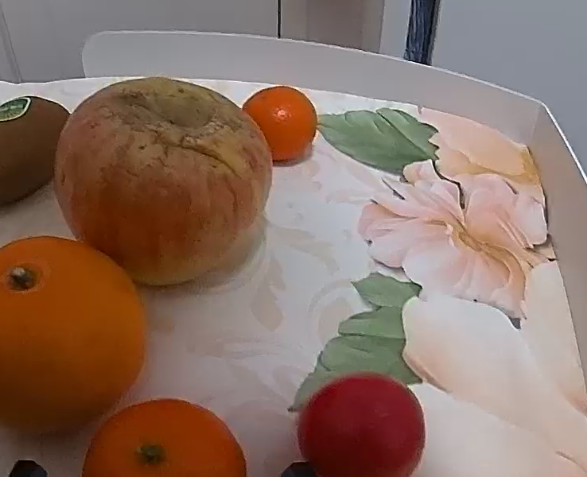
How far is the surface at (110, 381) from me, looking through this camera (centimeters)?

Estimated at 10.8 cm.

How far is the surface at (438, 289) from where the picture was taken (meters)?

Around 0.176 m.

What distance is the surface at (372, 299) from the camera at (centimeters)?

17.0 cm.

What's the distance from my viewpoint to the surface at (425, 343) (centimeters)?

About 15.8 cm.

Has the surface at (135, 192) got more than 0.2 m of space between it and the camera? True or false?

False.

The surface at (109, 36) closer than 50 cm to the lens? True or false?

True.

